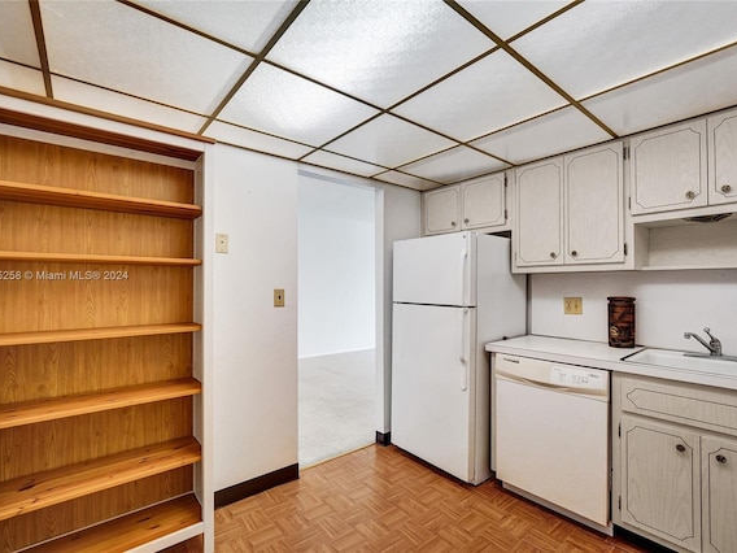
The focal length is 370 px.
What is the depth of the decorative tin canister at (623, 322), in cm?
232.0
